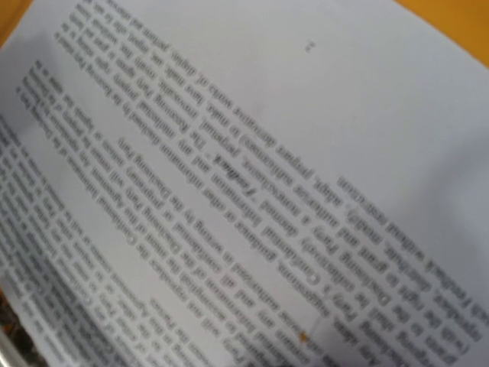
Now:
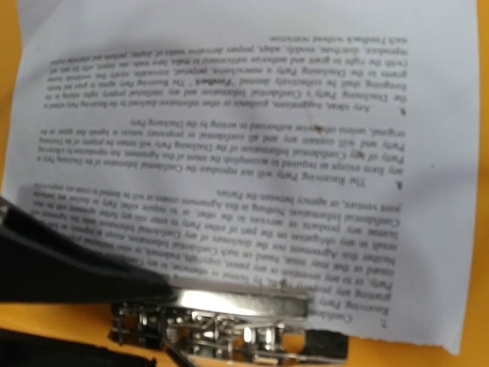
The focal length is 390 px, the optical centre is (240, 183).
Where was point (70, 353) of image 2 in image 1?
out of view
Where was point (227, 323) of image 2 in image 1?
out of view
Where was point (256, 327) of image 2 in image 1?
out of view
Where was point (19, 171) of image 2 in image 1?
out of view
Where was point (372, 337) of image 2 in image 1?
out of view
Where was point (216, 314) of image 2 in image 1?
out of view
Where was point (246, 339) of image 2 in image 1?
out of view
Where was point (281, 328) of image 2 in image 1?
out of view
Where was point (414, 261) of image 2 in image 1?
out of view
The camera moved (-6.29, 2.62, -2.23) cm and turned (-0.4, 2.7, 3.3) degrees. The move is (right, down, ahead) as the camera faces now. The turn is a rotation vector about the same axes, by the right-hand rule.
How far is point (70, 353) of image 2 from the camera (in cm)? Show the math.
In image 1: out of view, so can't triangulate
Depth ≈ 10.7 cm
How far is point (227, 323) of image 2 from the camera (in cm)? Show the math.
In image 1: out of view, so can't triangulate
Depth ≈ 13.8 cm
